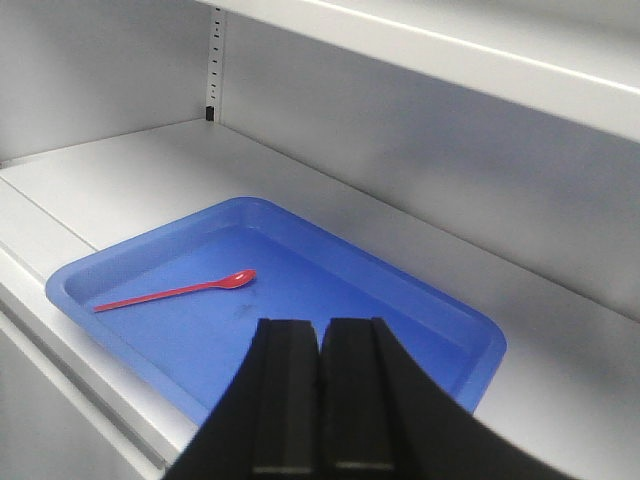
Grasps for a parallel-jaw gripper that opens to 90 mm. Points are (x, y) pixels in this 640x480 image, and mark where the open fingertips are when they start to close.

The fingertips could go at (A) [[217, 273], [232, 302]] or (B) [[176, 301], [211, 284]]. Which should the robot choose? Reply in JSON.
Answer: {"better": "A", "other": "slips"}

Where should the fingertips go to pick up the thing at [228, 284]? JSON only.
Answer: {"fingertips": [[209, 278], [220, 300]]}

